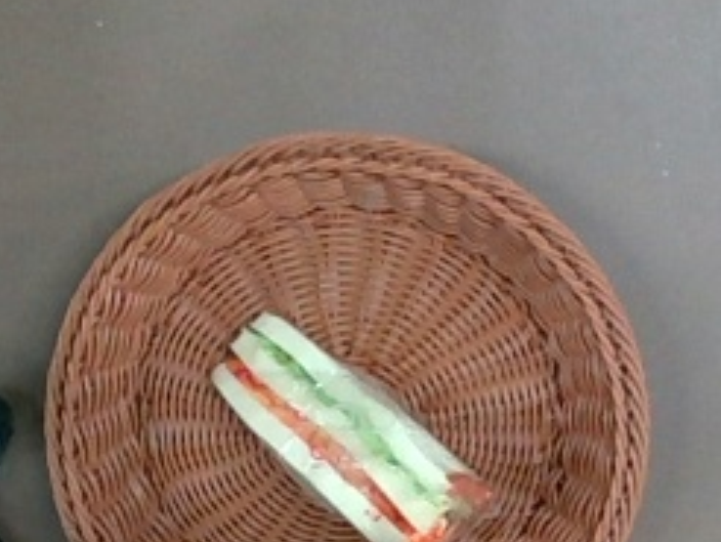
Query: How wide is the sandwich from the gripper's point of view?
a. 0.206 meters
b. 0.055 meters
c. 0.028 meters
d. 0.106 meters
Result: b.
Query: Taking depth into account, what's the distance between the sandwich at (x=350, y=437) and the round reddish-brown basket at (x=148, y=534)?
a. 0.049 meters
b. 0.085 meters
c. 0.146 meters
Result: c.
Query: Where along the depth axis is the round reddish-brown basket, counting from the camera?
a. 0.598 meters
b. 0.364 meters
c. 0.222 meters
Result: a.
